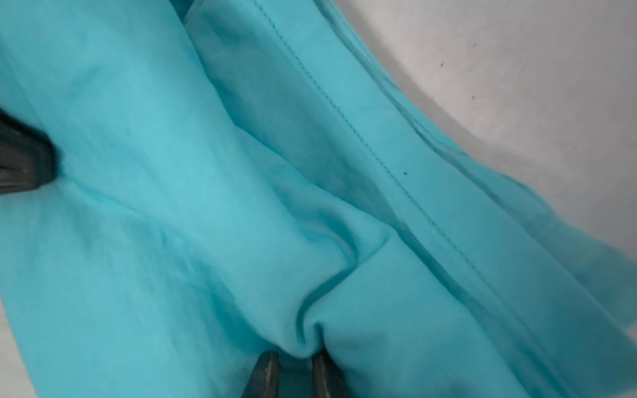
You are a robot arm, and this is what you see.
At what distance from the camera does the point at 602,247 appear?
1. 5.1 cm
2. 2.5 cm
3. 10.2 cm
3.
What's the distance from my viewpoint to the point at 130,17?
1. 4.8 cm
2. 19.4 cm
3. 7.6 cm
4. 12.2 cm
3.
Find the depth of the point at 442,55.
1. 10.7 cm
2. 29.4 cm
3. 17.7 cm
1.
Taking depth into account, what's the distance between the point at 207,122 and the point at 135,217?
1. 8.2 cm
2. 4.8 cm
2.
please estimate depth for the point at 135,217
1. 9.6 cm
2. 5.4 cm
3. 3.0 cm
1.
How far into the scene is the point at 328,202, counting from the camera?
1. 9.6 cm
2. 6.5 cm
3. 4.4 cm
1.
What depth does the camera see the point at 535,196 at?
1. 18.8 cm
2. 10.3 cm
2.
